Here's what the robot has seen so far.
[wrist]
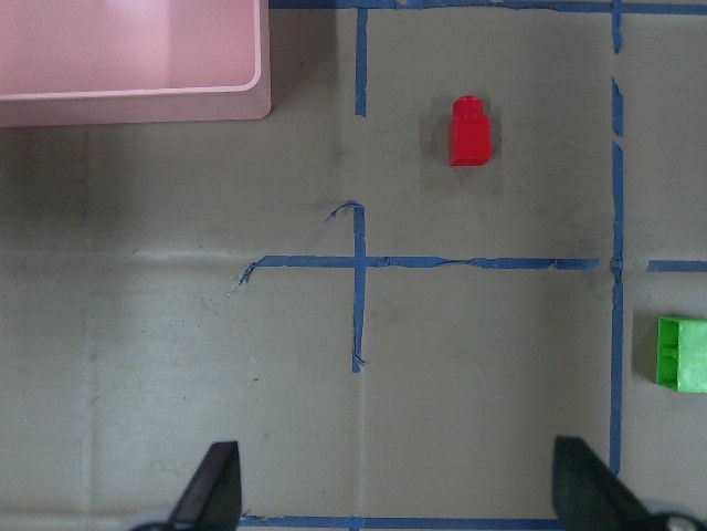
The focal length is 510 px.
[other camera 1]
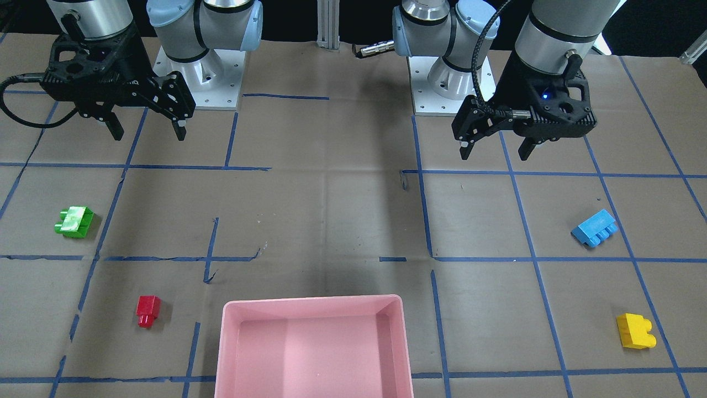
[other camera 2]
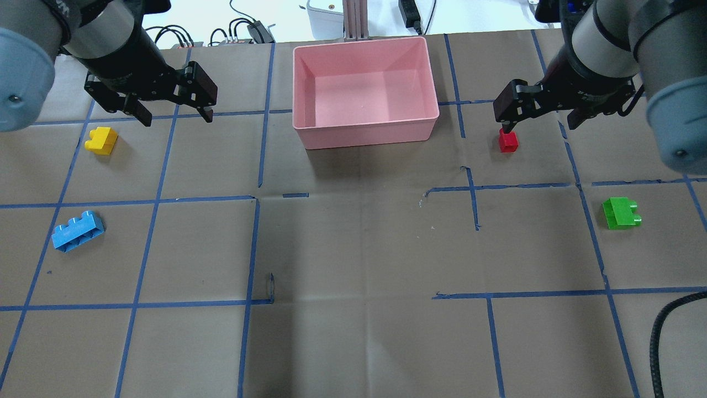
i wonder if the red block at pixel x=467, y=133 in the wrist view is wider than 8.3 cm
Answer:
nope
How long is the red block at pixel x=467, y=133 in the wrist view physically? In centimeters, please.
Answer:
Roughly 6.2 cm at its longest.
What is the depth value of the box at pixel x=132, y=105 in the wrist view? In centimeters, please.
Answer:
I'd say 40.3 cm.
